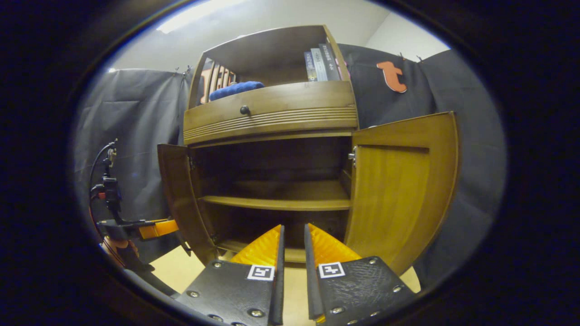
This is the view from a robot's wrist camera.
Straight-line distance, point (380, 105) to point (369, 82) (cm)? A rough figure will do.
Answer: 18 cm.
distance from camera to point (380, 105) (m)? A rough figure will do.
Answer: 0.63 m.
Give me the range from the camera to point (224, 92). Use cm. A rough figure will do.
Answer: 37 cm.
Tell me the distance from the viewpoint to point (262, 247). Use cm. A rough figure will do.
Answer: 10 cm.
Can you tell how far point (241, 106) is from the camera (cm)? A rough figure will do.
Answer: 35 cm.
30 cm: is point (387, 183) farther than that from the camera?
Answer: No.
